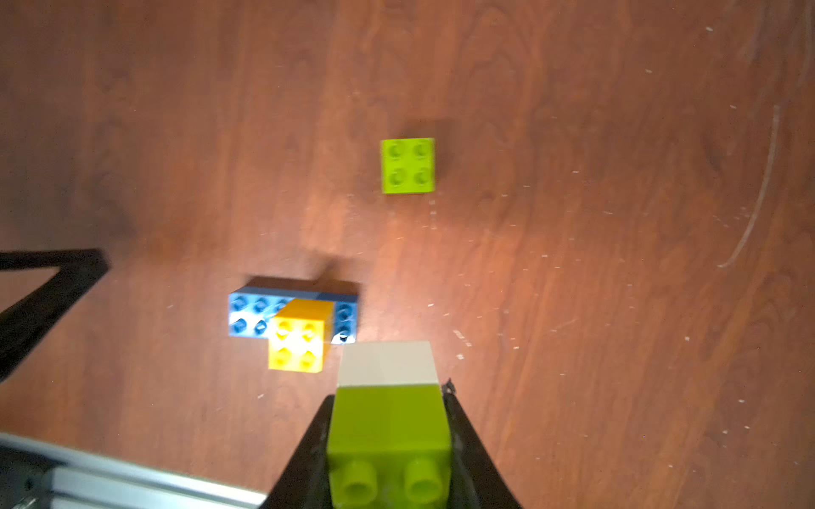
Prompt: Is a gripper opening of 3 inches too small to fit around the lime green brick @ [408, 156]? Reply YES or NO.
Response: NO

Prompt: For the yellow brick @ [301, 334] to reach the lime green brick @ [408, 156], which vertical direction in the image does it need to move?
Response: Up

